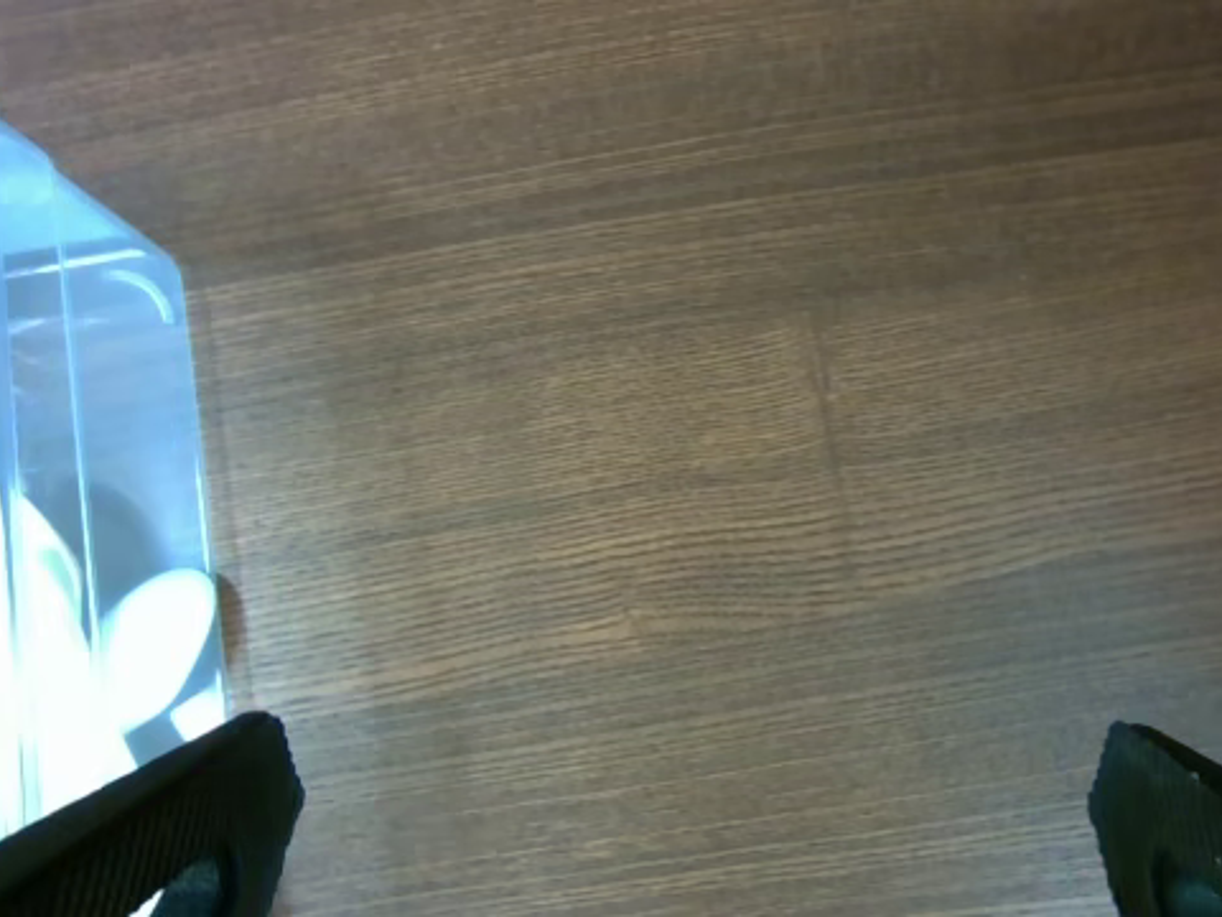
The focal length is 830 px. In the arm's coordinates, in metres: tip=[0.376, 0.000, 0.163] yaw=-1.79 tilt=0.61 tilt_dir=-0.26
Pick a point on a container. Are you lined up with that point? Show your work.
Container: pixel (52, 622)
Going straight down, the gripper lands at: (678, 663)
Gap right in the image ≈ -0.186 m
Gap up in the image ≈ 0.010 m
Image right, in the arm's axes = (cos(yaw), sin(yaw)) = (cos(-1.79), sin(-1.79)) = (-0.217, -0.976)
Image up, in the arm's axes = (-sin(yaw), cos(yaw)) = (0.976, -0.217)
Move = gap right × image right + gap up × image up = -0.186 × (-0.217, -0.976) + 0.010 × (0.976, -0.217) = (0.050, 0.179) m
New position = tip + move = (0.376, 0.000) + (0.050, 0.179) = (0.426, 0.179) m
Length of the move = √(0.050² + 0.179²) = 0.186 m
Lined up (within 0.02 m)? 0.186 ≥ 0.02, so no
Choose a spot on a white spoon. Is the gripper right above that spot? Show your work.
White spoon: pixel (159, 622)
Going straight down, the gripper lands at: (678, 663)
Gap right in the image ≈ -0.161 m
Gap up in the image ≈ 0.010 m
Image right, in the arm's axes = (cos(yaw), sin(yaw)) = (cos(-1.79), sin(-1.79)) = (-0.217, -0.976)
Image up, in the arm's axes = (-sin(yaw), cos(yaw)) = (0.976, -0.217)
Move = gap right × image right + gap up × image up = -0.161 × (-0.217, -0.976) + 0.010 × (0.976, -0.217) = (0.045, 0.155) m
New position = tip + move = (0.376, 0.000) + (0.045, 0.155) = (0.421, 0.155) m
Length of the move = √(0.045² + 0.155²) = 0.161 m
Lined up (within 0.02 m)? 0.161 ≥ 0.02, so no
